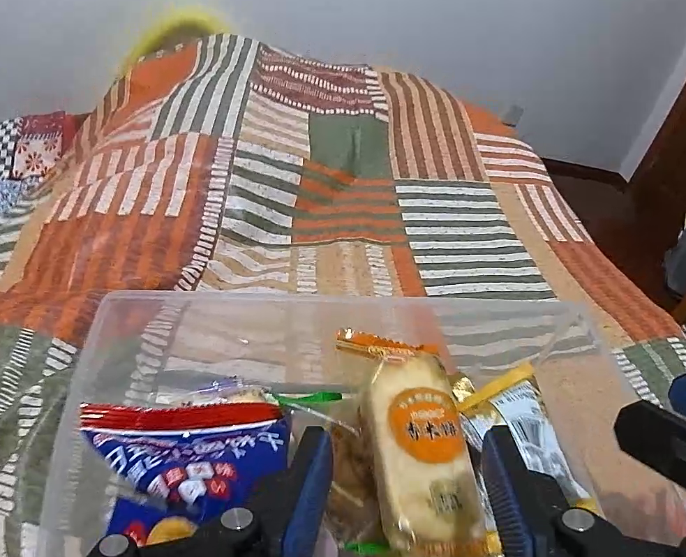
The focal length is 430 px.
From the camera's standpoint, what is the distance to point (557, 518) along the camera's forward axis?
0.216 ft

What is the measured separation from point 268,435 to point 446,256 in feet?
0.997

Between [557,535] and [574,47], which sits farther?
[574,47]

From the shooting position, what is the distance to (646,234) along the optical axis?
1.687m

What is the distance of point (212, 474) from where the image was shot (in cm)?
12.1

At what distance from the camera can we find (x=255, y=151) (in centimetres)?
43.5

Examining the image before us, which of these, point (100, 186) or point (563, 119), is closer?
point (100, 186)

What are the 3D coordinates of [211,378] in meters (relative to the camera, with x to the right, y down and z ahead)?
(-0.079, 0.057, 0.241)

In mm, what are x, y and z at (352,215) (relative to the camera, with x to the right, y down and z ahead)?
(10, -67, 455)

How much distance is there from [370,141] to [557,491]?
1.656 ft

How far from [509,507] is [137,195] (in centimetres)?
40.0

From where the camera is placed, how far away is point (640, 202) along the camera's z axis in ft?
5.918

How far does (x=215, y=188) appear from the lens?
0.397m

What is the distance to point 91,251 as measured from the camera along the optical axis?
0.326m

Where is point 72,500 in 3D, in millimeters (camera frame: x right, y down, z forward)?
(-144, 104, 165)

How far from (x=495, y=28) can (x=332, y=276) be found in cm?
142.8

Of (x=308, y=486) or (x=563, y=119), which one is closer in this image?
(x=308, y=486)

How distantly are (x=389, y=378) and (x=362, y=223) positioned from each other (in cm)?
30.7

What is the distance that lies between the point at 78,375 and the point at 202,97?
0.402m

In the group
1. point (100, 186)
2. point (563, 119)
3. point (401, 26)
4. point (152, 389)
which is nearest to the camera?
point (152, 389)

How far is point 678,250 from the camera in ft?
4.403

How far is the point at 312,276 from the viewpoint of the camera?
0.371 m

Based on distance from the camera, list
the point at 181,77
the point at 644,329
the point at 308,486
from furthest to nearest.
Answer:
the point at 181,77 > the point at 644,329 > the point at 308,486
